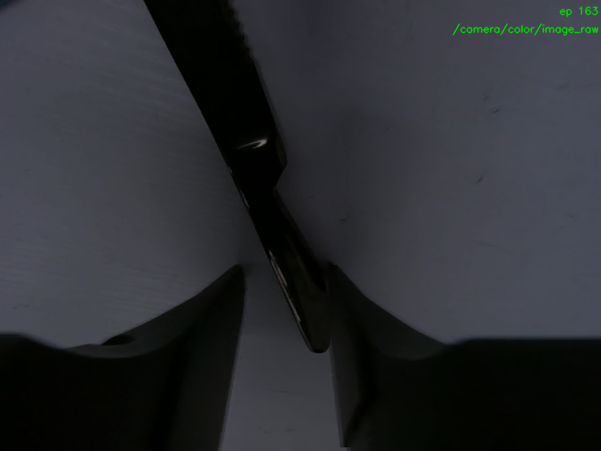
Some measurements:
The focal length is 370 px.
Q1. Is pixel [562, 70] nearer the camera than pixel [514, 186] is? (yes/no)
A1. Yes.

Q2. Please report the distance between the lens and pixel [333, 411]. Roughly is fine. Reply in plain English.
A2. The estimated depth of pixel [333, 411] from the camera is 229 mm.

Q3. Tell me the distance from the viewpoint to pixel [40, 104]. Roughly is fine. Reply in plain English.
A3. From the lens, pixel [40, 104] is about 103 mm away.

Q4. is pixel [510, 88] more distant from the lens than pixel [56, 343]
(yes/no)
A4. No.

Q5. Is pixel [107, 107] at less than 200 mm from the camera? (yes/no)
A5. Yes.

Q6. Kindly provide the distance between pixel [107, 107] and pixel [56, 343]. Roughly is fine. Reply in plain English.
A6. The distance of pixel [107, 107] from pixel [56, 343] is about 134 mm.

